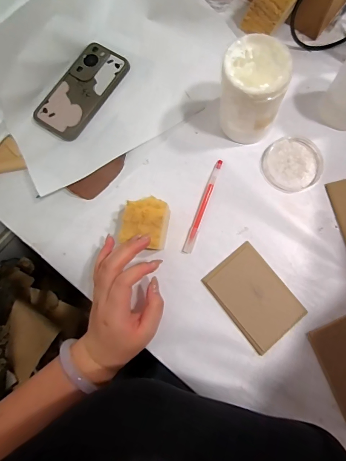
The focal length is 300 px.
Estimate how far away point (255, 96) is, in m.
0.364
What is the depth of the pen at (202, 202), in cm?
44.2
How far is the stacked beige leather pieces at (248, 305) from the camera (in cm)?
41.1
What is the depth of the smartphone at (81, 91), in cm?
47.9
